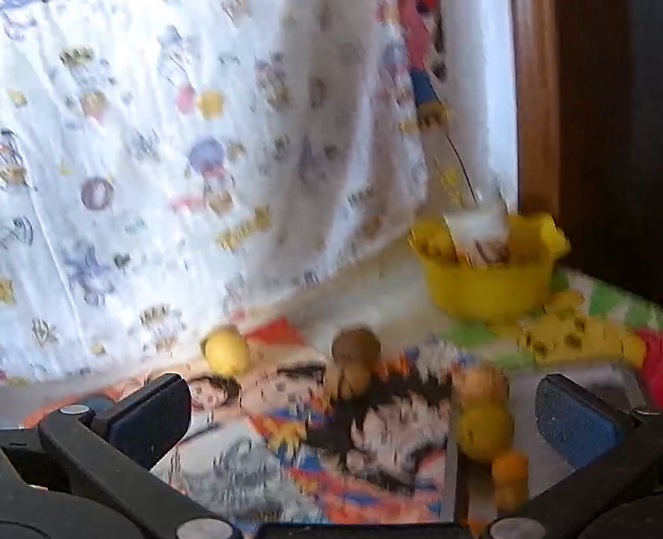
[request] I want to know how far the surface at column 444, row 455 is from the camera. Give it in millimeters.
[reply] 480 mm
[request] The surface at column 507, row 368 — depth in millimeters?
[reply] 592 mm
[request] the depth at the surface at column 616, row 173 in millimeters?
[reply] 820 mm
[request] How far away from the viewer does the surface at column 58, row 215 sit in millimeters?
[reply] 503 mm
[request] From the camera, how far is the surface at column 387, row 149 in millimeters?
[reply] 701 mm
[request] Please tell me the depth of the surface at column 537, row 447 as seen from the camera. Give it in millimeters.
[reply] 459 mm
